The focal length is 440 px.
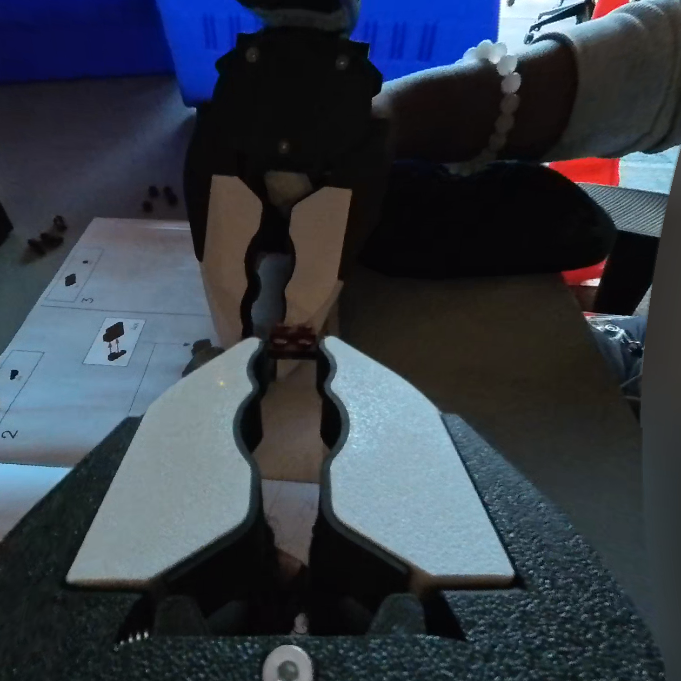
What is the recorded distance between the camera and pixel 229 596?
0.070m

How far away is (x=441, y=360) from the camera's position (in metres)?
0.240

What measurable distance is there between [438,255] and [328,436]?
0.202 meters

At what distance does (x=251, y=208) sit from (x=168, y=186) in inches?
7.17

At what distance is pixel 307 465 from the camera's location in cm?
18.6

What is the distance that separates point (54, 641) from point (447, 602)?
5.3cm

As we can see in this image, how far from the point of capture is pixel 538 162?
0.339m

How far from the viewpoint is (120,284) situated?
0.258 meters

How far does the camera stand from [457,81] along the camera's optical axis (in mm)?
279

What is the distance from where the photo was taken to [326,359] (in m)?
0.117

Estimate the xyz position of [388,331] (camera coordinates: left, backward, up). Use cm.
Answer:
(-2.6, -25.2, 0.4)

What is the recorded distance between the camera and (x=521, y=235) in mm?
295

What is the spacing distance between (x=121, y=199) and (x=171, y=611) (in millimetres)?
343

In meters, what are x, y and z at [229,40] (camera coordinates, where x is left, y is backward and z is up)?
(0.100, -0.394, 0.261)

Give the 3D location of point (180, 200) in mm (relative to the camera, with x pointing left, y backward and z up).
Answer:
(125, -333, 107)

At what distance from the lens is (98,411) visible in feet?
0.631
